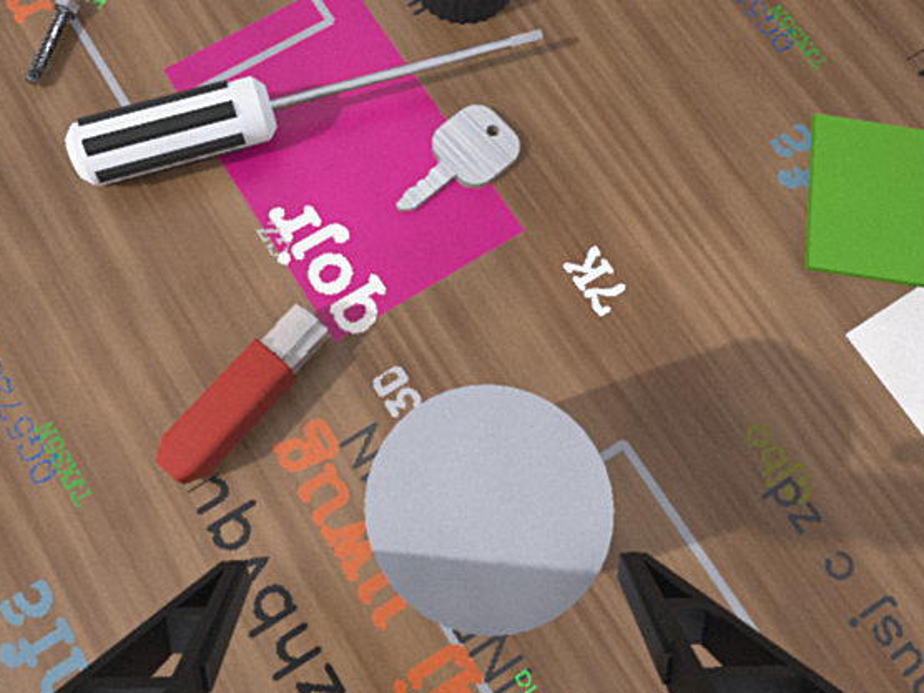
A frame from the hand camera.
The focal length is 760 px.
To line the gripper up with the screwdriver, it needs to move 61 millimetres left.
Projected onto the approach axis, the distance from the fingertips to the cylinder comes to 13 millimetres.
From the end effector fingertips to the spot at x=725, y=251 it is 149 millimetres.
